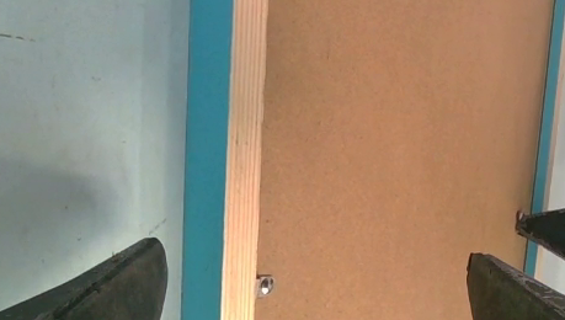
Q1. Find the distance between the spot at pixel (383, 139) and the spot at pixel (14, 145). Report lengths in m. Leave out the unit.
A1. 0.162

Q2. Work out whether the spot at pixel (448, 149) or the spot at pixel (4, 188) is the more distant one.
A2. spot at pixel (448, 149)

Q3. Would you say the spot at pixel (314, 209) is behind the spot at pixel (14, 145), depth-wise, from the camera's view? Reply YES or NO.
A3. YES

Q4. What's the distance between the spot at pixel (448, 149) and the spot at pixel (366, 107)? Report lengths in m. Leave out the unit.
A4. 0.086

Q5. Nearer to camera: the spot at pixel (383, 139), or the spot at pixel (57, 216)?
A5. spot at pixel (57, 216)

Q6. dist the spot at pixel (4, 188) to the spot at pixel (57, 216)? Report lengths in m. Leave out the unit.
A6. 0.015

Q7. How far away from the viewer does the spot at pixel (366, 107) sit? Report lengths in m. Leave out the unit.
A7. 0.239

